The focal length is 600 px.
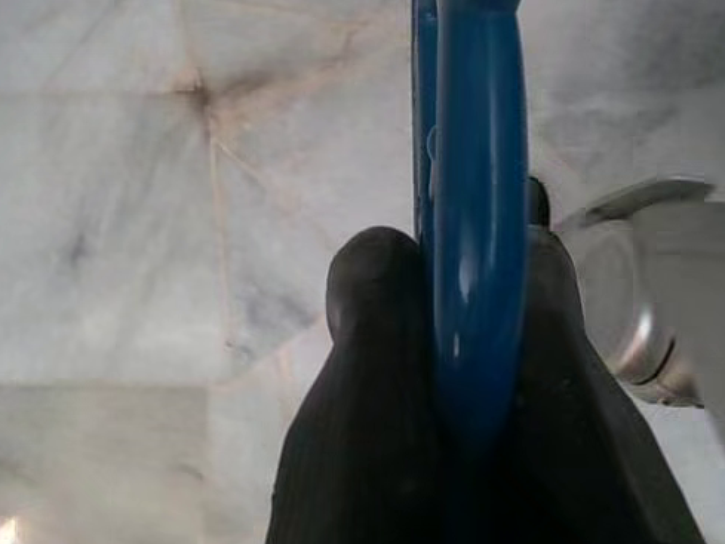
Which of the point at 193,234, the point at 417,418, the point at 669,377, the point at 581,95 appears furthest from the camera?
the point at 193,234

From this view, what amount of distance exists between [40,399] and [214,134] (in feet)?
1.259

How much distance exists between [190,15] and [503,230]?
650 mm

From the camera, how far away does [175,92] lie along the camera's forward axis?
640 millimetres

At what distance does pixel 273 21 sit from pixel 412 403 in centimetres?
61.9

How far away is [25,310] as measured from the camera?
71.3 centimetres

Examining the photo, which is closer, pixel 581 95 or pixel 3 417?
pixel 581 95

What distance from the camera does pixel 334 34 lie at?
23.81 inches

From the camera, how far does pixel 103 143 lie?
66.2 centimetres

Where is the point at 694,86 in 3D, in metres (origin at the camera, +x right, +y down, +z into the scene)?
(0.326, -0.182, 0.562)

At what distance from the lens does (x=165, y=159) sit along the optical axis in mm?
654

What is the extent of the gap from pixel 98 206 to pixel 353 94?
0.309 metres

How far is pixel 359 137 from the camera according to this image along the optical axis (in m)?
0.619

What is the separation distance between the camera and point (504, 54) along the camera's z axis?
60 millimetres

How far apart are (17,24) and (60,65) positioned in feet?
0.199

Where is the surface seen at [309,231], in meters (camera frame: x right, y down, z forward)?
(-0.055, -0.042, 0.644)

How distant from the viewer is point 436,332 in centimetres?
6.4

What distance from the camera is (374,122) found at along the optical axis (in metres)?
0.614

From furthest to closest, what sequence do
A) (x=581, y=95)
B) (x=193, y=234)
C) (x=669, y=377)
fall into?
(x=193, y=234) → (x=581, y=95) → (x=669, y=377)

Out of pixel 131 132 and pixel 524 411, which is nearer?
pixel 524 411

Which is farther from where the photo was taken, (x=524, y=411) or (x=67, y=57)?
(x=67, y=57)

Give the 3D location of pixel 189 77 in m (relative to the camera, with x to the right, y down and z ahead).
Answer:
(-0.181, -0.204, 0.635)

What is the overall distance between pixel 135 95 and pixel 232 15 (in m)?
0.135
